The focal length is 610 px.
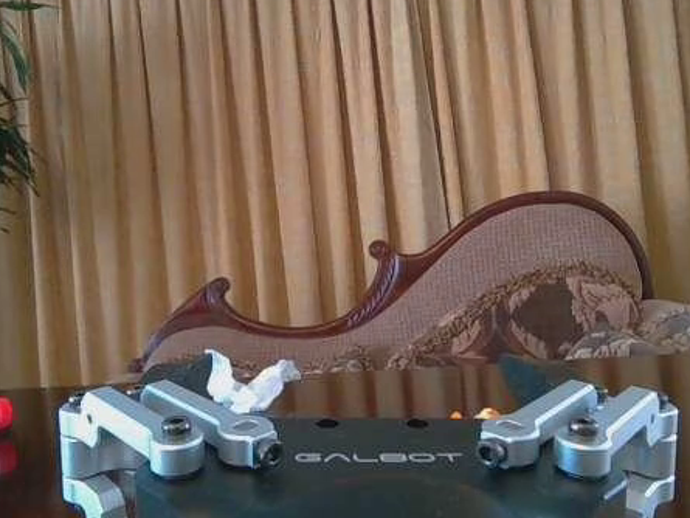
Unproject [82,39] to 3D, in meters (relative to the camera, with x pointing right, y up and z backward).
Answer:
(-1.207, 1.013, -2.701)

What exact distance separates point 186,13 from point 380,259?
59.14 inches

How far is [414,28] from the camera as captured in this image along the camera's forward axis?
247.3 centimetres

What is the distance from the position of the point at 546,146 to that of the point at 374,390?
203.1cm

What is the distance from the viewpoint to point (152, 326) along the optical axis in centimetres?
271.6

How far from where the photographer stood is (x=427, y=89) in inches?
98.13

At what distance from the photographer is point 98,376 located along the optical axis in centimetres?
265.3

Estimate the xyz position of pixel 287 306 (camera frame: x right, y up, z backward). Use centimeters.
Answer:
(-24.9, -20.3, -265.8)

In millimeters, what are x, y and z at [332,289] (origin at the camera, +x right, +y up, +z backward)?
(-52, -126, -2599)

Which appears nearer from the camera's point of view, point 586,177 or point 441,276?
point 441,276

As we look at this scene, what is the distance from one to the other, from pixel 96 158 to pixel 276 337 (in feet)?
4.372

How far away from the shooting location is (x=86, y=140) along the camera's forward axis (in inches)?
107.01

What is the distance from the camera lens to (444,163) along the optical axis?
2.507m

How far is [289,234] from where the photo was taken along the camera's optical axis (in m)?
2.600

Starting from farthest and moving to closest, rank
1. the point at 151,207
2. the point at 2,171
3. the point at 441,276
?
1. the point at 151,207
2. the point at 2,171
3. the point at 441,276

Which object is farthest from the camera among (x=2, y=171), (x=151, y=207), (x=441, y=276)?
(x=151, y=207)

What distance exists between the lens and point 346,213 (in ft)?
8.400

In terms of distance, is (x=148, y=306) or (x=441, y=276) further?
(x=148, y=306)

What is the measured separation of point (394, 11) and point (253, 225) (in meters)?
1.081

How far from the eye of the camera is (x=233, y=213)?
264.0 cm

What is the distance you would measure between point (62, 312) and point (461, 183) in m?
1.889

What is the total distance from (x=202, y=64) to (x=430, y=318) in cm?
155.6

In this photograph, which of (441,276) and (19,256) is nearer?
(441,276)
